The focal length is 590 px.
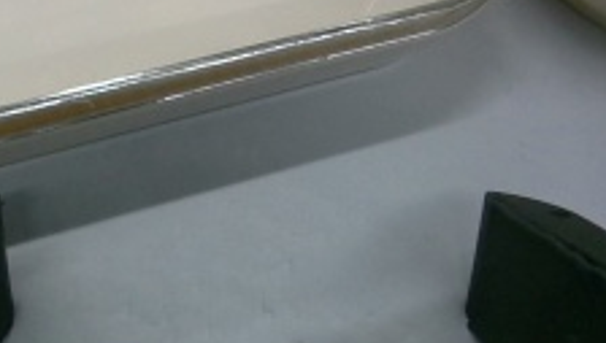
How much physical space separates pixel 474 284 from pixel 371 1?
0.077 metres

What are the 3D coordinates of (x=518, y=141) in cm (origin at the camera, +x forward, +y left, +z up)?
(14.5, -4.8, 0.7)

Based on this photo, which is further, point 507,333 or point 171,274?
point 171,274

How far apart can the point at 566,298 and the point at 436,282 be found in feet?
0.143

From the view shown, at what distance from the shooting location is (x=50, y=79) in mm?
124

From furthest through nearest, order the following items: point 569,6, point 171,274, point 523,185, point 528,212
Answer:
point 569,6 > point 523,185 > point 171,274 > point 528,212

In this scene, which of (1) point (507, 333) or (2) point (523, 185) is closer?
(1) point (507, 333)

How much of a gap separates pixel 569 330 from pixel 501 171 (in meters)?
0.063

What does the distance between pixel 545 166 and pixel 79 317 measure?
0.107 meters

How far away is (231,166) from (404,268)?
0.042 m

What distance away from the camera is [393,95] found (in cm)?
14.5

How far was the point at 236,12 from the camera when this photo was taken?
0.142m

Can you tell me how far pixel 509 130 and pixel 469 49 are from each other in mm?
24

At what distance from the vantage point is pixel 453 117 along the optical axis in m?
0.145

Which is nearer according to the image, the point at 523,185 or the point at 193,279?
the point at 193,279

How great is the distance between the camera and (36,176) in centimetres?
11.8

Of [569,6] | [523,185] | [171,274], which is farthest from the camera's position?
[569,6]

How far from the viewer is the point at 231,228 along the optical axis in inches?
4.77

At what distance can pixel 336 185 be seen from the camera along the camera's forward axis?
131 millimetres

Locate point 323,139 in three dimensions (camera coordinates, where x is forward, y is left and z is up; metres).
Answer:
(0.135, -0.004, 0.007)

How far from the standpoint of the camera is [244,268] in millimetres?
118

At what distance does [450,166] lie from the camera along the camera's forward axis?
5.45 inches

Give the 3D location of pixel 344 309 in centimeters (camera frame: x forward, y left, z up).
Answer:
(11.8, -0.8, -2.7)
